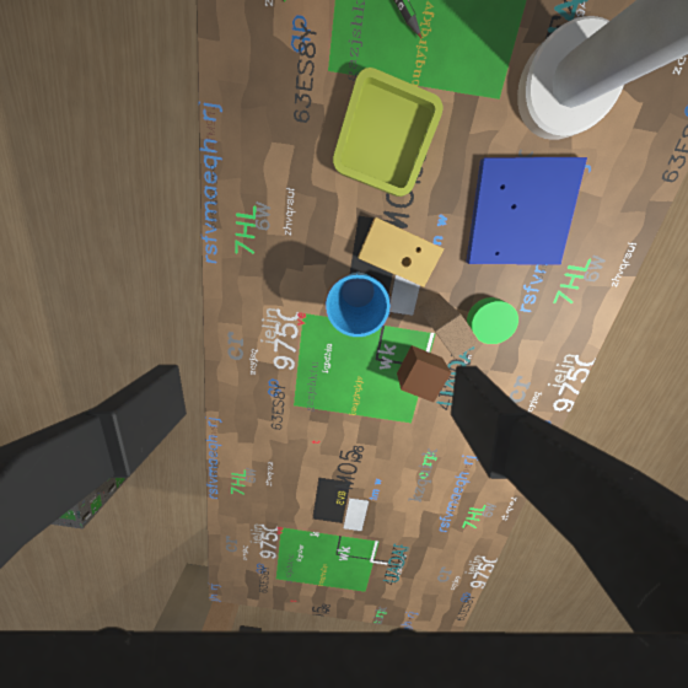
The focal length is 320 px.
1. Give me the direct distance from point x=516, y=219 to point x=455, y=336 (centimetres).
15.4
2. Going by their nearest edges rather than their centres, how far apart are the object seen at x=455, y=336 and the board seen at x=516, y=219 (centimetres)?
4.6
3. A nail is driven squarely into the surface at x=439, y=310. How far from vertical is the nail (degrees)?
90
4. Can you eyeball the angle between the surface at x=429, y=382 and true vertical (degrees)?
90
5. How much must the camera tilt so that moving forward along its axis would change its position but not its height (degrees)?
68
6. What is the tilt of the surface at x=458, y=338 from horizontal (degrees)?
0
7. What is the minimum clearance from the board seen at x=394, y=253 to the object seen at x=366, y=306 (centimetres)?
1.3
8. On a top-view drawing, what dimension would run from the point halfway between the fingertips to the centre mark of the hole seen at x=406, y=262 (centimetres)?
7.1
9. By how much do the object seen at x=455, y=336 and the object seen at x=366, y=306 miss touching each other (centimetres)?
4.6
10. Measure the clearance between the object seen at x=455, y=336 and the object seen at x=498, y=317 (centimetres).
1.6
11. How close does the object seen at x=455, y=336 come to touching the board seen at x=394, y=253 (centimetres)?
2.1
